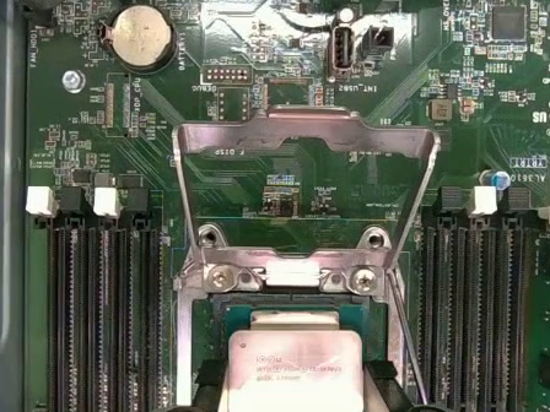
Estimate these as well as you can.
Question: So which is further, the cover seen at 305,131 or the board seen at 284,28?
Answer: board

Question: So which is further, the point at 185,368 or the point at 228,142?
Answer: point at 185,368

Question: Distance from camera to the point at 60,244: does it exceed 280 mm?
Answer: no

Question: Guess how far the point at 495,41 is from the lens. Use millimetres.
Answer: 162

Question: What is the depth value of the point at 404,358? Use millimetres.
Answer: 165

